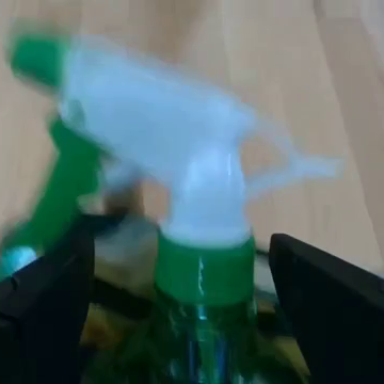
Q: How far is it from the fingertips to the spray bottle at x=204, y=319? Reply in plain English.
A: 2.2 cm away.
